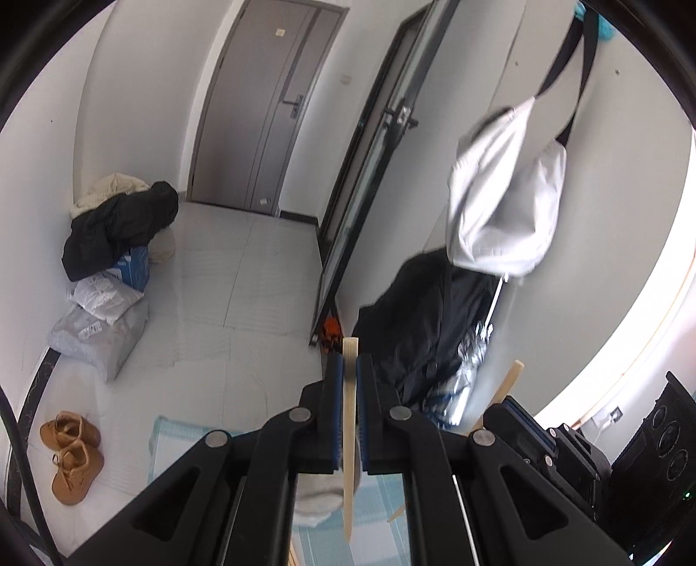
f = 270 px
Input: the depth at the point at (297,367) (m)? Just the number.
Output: 1.059
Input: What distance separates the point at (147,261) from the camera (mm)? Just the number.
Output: 1026
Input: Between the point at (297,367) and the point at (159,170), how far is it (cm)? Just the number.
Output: 163.5
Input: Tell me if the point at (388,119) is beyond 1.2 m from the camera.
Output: no
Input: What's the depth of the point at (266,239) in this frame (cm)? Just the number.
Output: 186.6
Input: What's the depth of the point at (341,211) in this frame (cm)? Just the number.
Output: 193.9
